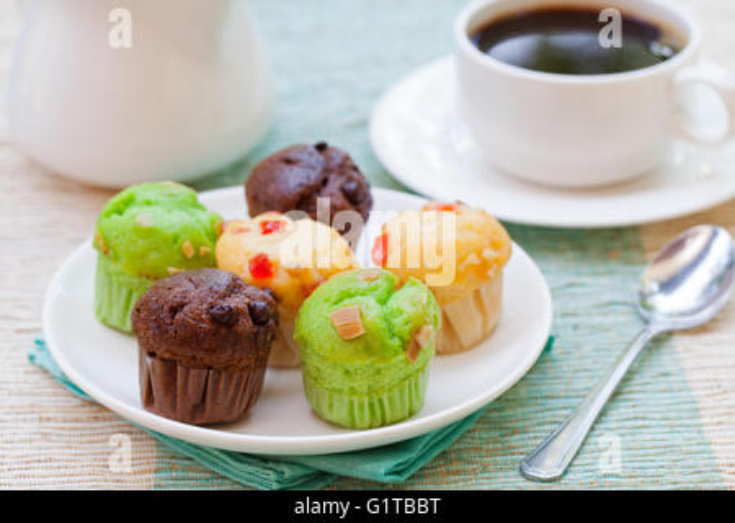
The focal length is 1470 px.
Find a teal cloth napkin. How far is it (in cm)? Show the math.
Pixel: (298, 466)
Opposite edges: (28, 358), (420, 466)
Size in the image = sqrt((420 - 28)**2 + (466 - 358)**2) = 407 px
True size ~ 12.4 cm
Distance from the camera = focal length * true size / size in the image = 1470 * 12.4 / 407 = 44.8 cm
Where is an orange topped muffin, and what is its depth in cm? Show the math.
Pixel: (283, 265)
Opposite edges: (265, 213), (298, 363)
Size in the image = sqrt((298 - 265)**2 + (363 - 213)**2) = 154 px
True size ~ 5.1 cm
Distance from the camera = focal length * true size / size in the image = 1470 * 5.1 / 154 = 48.7 cm
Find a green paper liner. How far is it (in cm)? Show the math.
Pixel: (368, 402)
Opposite edges: (312, 407), (423, 397)
Size in the image = sqrt((423 - 312)**2 + (407 - 397)**2) = 111 px
True size ~ 3.4 cm
Distance from the camera = focal length * true size / size in the image = 1470 * 3.4 / 111 = 45.0 cm
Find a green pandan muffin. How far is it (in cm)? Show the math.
Pixel: (366, 347)
Opposite edges: (351, 427), (381, 270)
Size in the image = sqrt((381 - 351)**2 + (427 - 270)**2) = 160 px
True size ~ 4.9 cm
Distance from the camera = focal length * true size / size in the image = 1470 * 4.9 / 160 = 45.0 cm
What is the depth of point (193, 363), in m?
0.453
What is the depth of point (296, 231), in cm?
49.4
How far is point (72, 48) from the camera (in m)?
0.567
